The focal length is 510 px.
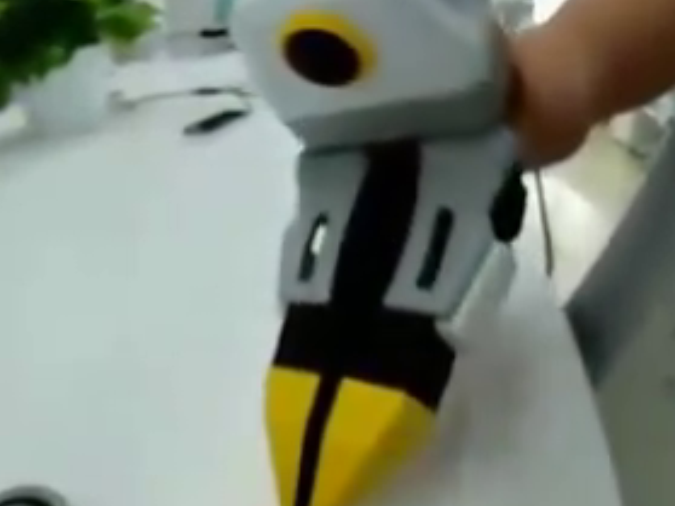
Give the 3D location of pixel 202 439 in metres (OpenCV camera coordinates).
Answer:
(-0.050, 0.069, 0.177)

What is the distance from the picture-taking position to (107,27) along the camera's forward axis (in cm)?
65.3

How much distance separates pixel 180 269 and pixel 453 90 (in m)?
0.206

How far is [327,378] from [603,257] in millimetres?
186

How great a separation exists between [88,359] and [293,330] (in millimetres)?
118

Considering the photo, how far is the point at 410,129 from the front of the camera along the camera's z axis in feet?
0.533

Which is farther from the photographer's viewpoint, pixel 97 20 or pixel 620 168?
pixel 620 168

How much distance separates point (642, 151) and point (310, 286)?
4.045 m

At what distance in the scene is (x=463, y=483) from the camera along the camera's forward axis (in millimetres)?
162

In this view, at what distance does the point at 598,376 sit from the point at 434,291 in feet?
0.540

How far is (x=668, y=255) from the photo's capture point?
221 mm

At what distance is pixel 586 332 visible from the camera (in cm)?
25.7

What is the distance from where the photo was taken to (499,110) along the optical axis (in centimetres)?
15.2

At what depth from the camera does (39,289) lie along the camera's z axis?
276mm

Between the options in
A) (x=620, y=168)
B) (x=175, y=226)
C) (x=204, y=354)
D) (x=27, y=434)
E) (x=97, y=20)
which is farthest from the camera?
(x=620, y=168)

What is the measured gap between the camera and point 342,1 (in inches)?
5.00

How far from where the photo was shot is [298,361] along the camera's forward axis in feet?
0.511

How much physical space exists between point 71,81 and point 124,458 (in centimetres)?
67.6

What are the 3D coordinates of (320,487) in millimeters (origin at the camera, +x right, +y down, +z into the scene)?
(-4, 65, 132)

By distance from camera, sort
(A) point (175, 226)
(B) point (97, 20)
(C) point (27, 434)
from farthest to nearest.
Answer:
1. (B) point (97, 20)
2. (A) point (175, 226)
3. (C) point (27, 434)

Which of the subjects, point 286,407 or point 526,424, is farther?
point 526,424

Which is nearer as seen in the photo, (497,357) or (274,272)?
(497,357)

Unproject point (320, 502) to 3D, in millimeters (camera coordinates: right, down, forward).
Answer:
(-4, 69, 131)
